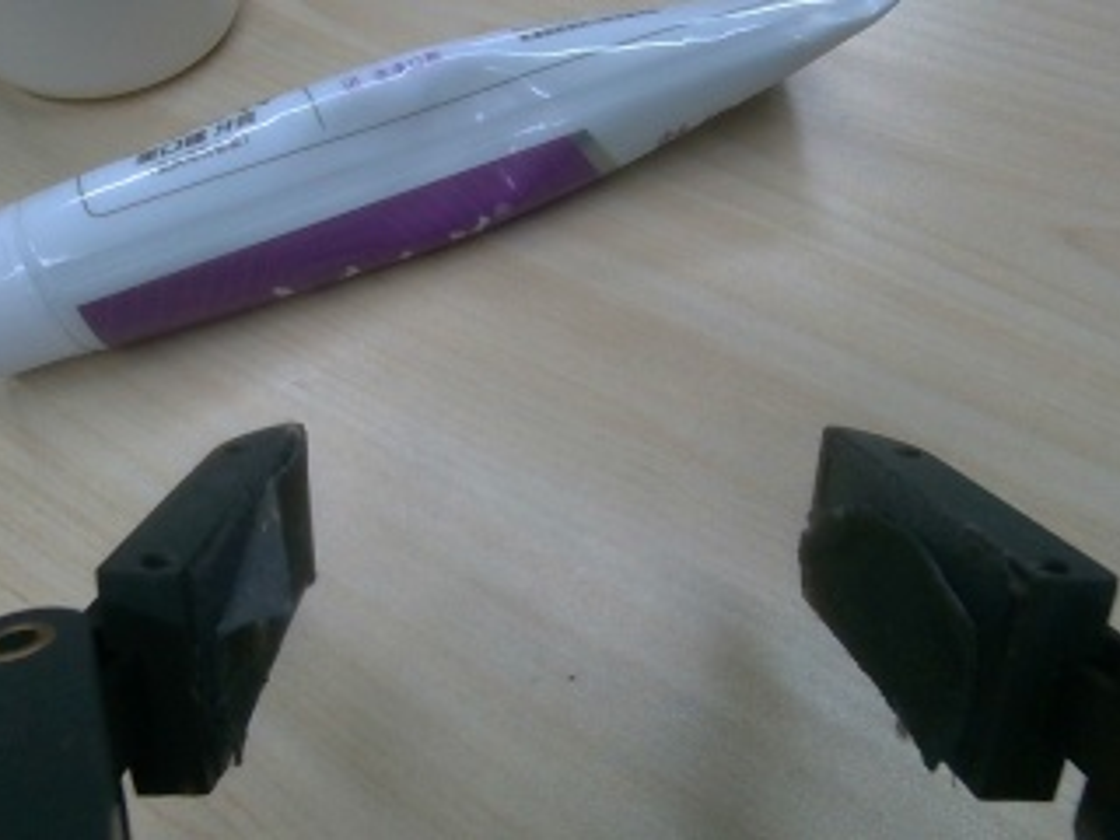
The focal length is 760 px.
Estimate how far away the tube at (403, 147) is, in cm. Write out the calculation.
Physical size ~ 3.6 cm
Endpoints: (375, 65), (438, 247)
Apparent size = sqrt((438 - 375)**2 + (247 - 65)**2) = 193 px
Depth = focal length * physical size / apparent size = 760 * 3.6 / 193 = 14.2 cm
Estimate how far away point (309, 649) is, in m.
0.12
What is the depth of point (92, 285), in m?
0.13
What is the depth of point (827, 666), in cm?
11.8
